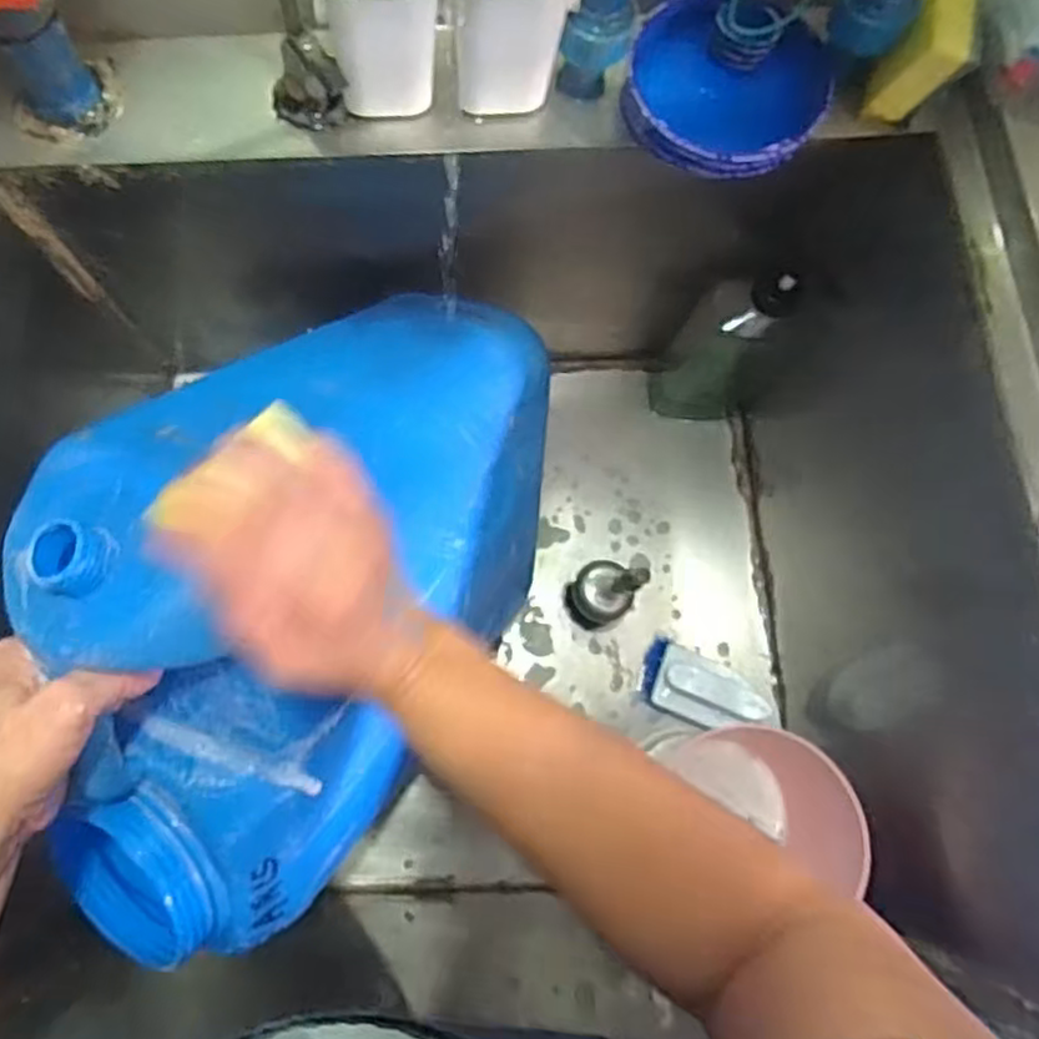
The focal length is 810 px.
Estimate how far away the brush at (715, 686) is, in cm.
74.1
